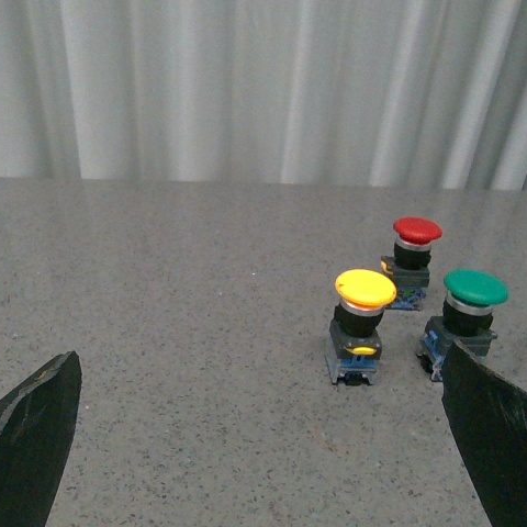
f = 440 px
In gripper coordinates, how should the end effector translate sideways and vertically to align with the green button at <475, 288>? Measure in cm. It's 15.7 cm right and 7.8 cm down in the gripper's frame.
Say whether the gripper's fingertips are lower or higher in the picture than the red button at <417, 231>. The gripper's fingertips are lower in the picture.
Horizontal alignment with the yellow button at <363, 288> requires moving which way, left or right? Pretty sure it's right.
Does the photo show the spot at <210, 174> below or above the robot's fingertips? In the photo, the spot at <210, 174> is above the robot's fingertips.
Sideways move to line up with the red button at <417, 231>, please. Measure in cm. It comes to 15.6 cm right.
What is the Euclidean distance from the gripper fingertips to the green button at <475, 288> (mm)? My estimate: 234 mm.
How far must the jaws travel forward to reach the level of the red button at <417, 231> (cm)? That'd be 24.2 cm.
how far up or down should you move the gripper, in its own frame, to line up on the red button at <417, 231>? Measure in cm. For the arm to point straight at the red button at <417, 231>, its up/down shift in the gripper's frame is 7.9 cm down.
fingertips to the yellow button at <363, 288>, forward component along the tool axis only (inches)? That'd be 6.2 in.
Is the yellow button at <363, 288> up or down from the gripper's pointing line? Go down.
